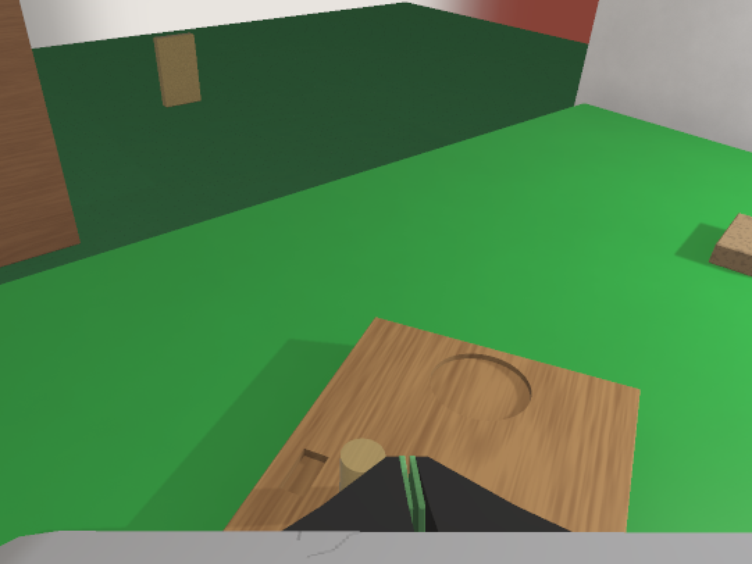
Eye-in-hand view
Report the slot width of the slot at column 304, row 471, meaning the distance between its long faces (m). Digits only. 0.011
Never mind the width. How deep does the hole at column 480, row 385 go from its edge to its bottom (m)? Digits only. 0.003
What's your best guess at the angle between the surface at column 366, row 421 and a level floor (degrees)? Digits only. 0
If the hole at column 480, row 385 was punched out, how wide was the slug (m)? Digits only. 0.047
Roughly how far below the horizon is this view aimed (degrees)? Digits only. 32
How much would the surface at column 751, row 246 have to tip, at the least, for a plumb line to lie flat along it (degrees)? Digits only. 89
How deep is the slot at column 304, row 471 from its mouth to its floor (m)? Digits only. 0.004
